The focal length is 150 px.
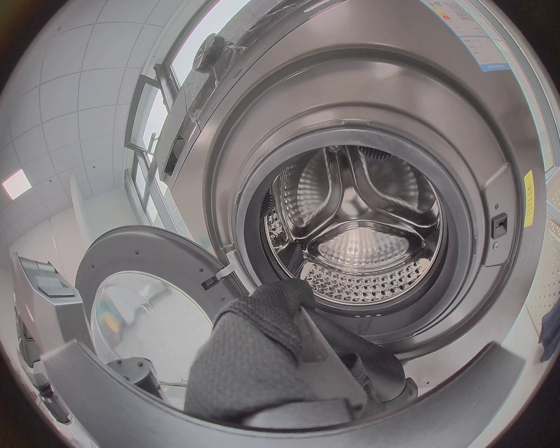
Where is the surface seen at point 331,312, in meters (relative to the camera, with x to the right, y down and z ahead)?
(0.103, 0.180, 0.271)

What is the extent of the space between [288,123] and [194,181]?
19.4 centimetres

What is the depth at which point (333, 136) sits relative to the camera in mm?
116

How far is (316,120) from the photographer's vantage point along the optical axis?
122mm

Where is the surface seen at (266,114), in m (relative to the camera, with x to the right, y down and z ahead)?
(-0.015, -0.117, 0.140)

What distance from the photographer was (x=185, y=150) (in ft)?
0.716

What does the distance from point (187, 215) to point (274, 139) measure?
26.1 centimetres

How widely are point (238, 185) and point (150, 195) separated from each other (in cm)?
303.6

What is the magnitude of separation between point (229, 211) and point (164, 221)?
2.745 meters

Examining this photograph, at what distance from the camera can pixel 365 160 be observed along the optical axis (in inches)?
13.49

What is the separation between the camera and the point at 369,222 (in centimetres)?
39.4

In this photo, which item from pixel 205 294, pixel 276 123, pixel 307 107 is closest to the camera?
pixel 307 107

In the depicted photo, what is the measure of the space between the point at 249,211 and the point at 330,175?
0.289 metres

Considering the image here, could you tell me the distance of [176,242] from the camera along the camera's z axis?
23.8 centimetres

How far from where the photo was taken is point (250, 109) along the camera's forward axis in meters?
0.144

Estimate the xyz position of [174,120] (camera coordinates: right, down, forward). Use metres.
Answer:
(-0.186, -0.183, 0.200)

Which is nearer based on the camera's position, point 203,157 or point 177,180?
point 203,157

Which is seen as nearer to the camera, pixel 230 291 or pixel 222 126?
pixel 222 126

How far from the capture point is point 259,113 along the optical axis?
0.143 meters

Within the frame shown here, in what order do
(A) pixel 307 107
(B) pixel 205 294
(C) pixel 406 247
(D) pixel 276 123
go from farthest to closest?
(C) pixel 406 247 > (B) pixel 205 294 > (D) pixel 276 123 > (A) pixel 307 107

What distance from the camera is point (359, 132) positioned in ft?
0.343

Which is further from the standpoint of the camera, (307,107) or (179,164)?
(179,164)

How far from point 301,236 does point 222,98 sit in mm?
462
